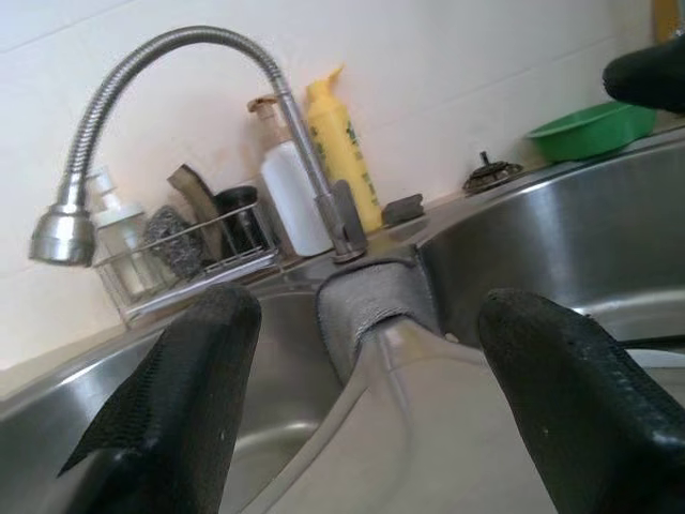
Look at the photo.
The estimated distance from the surface at column 283, row 126 to the surface at column 598, row 306 is 40 cm.
The estimated distance from the surface at column 180, row 30 to the surface at column 132, row 256 is 26 cm.
The estimated distance from the surface at column 465, row 42 to the surface at column 335, row 111 is 19 cm.
The scene depth at the surface at column 335, row 111 is 50 cm.
Relative to the camera, the surface at column 598, row 306 sits at a depth of 47 cm.
The camera is separated from the surface at column 283, row 126 by 49 cm.
From the lens, the surface at column 180, row 30 is about 36 cm away.
